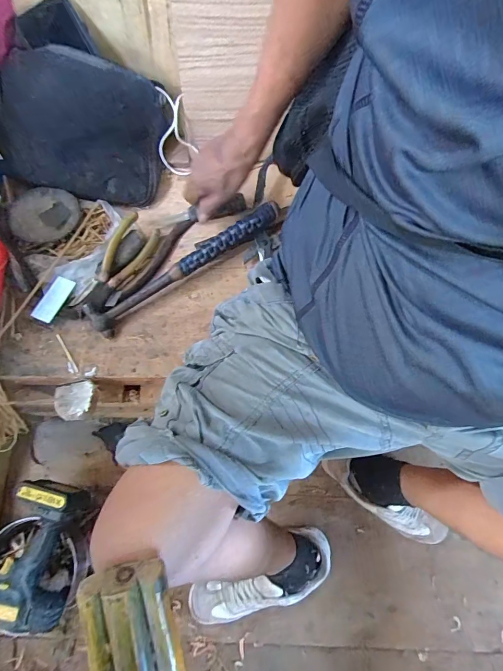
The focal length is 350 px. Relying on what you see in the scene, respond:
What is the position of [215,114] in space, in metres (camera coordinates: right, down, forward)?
(-0.054, -0.334, 0.533)

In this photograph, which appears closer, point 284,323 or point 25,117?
point 284,323

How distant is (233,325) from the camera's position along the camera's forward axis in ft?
1.27

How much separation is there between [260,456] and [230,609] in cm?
41.0

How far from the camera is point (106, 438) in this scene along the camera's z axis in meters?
0.68

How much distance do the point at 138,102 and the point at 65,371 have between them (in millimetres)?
393

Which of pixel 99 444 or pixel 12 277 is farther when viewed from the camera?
pixel 99 444

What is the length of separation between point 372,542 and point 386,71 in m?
0.76

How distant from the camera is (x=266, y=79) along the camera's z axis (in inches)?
14.08

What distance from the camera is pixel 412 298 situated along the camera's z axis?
22.3 centimetres

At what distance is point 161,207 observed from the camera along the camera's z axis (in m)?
0.56

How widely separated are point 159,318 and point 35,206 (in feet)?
0.82

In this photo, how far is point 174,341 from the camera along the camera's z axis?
49.1 centimetres

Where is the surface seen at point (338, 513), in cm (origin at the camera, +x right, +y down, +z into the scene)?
(17.2, 35.1, 69.3)

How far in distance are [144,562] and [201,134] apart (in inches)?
22.50

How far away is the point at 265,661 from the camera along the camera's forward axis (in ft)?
2.01

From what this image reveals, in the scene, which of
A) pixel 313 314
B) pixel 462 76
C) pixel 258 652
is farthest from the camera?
pixel 258 652

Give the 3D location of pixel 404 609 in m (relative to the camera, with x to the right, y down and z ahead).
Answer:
(0.282, 0.504, 0.649)

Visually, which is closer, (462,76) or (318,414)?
(462,76)

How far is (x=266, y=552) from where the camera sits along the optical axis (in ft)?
1.53

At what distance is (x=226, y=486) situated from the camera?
0.33 meters

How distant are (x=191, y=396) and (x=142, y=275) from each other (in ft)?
0.82

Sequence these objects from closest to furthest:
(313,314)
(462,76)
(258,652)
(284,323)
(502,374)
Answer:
(462,76) < (502,374) < (313,314) < (284,323) < (258,652)
